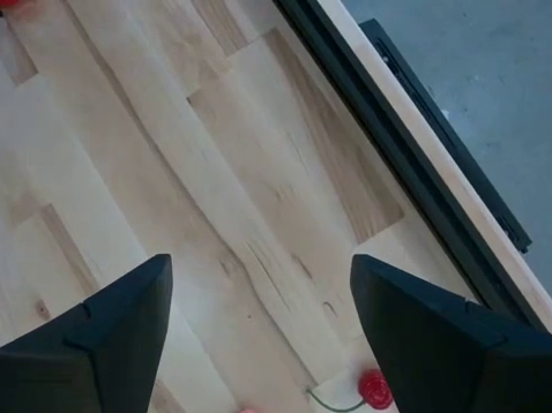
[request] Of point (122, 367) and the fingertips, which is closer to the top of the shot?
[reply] the fingertips
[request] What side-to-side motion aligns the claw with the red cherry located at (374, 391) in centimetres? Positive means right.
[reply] 8.6
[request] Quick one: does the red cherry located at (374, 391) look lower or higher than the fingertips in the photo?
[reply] lower
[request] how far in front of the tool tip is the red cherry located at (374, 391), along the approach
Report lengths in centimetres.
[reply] 10.4
